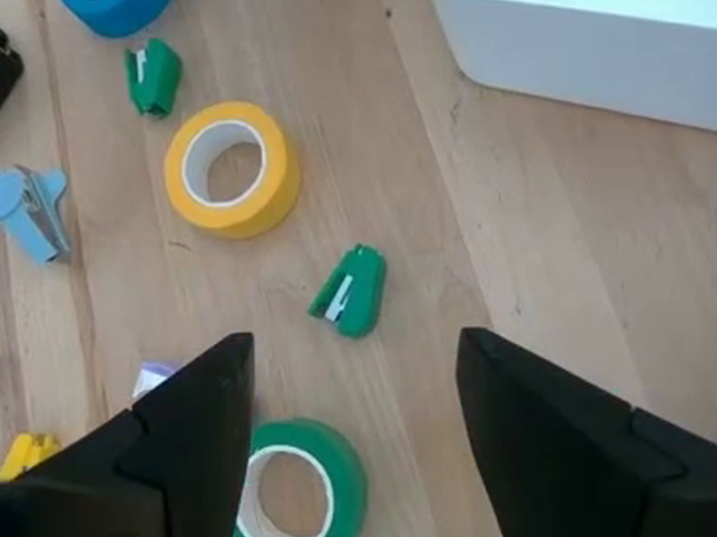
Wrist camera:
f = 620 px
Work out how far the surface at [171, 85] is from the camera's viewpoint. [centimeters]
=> Around 31.5 centimeters.
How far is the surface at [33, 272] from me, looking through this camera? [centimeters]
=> Around 31.9 centimeters.
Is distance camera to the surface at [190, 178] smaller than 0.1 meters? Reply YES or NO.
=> NO
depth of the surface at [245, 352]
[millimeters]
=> 96 millimeters from the camera.
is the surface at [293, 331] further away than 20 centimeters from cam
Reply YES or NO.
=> YES
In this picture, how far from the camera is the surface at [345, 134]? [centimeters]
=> It's about 29.7 centimeters away.
